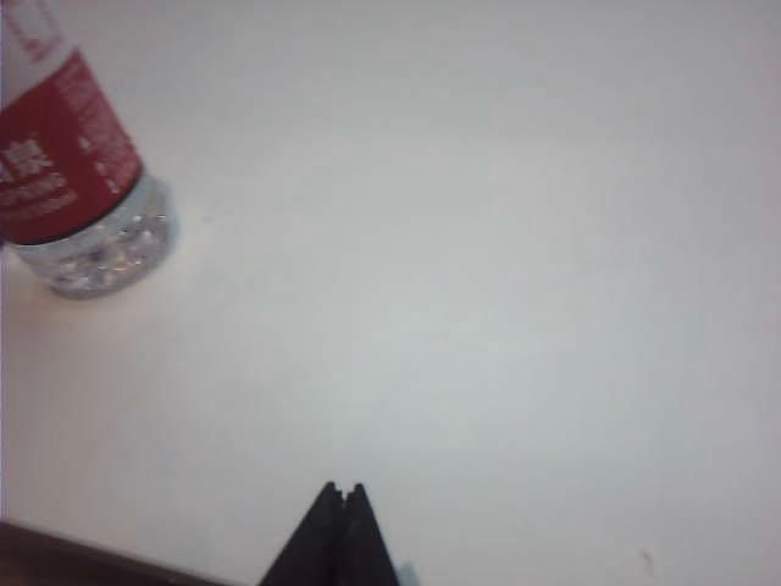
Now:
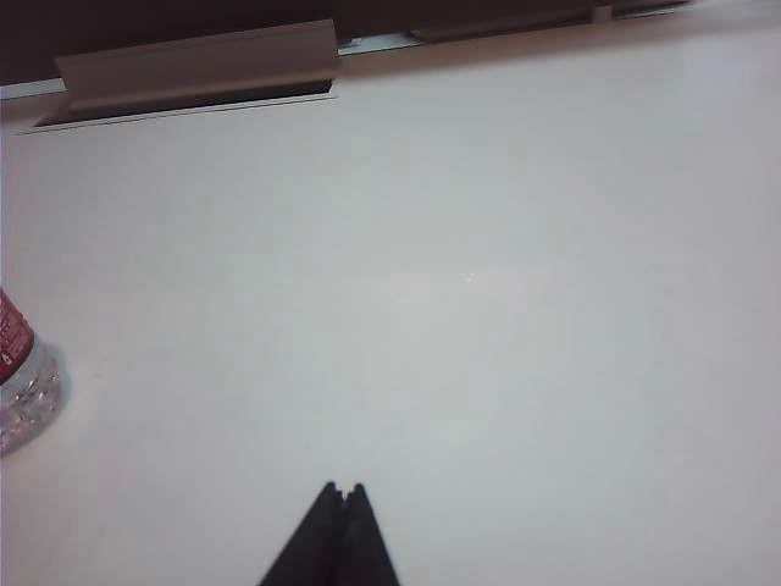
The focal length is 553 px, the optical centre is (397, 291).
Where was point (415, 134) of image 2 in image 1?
out of view
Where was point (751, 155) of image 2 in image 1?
out of view
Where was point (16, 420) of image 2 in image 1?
[120, 258]
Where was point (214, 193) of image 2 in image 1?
[337, 24]
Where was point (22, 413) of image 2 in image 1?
[127, 251]
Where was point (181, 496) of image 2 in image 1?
[299, 371]
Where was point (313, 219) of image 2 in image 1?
[456, 64]
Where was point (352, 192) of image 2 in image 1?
[505, 35]
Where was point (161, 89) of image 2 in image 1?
out of view
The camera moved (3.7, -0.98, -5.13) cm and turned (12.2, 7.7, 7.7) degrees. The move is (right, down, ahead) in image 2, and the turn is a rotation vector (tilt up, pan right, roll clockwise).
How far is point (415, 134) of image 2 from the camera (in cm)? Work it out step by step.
Match in image 1: out of view, so can't triangulate
Depth ≈ 49.8 cm
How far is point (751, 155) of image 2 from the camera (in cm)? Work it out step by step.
Match in image 1: out of view, so can't triangulate
Depth ≈ 38.7 cm
